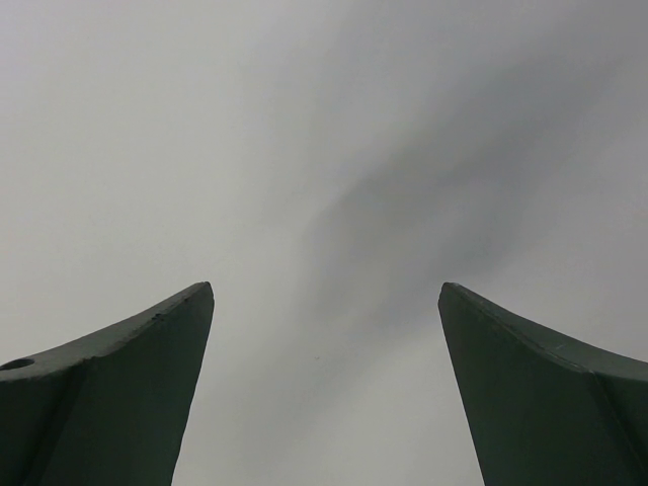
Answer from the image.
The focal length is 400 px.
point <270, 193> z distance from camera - 234 millimeters
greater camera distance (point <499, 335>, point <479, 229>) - point <479, 229>
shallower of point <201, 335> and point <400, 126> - point <201, 335>
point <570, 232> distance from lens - 207 millimeters
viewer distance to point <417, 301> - 228 millimeters
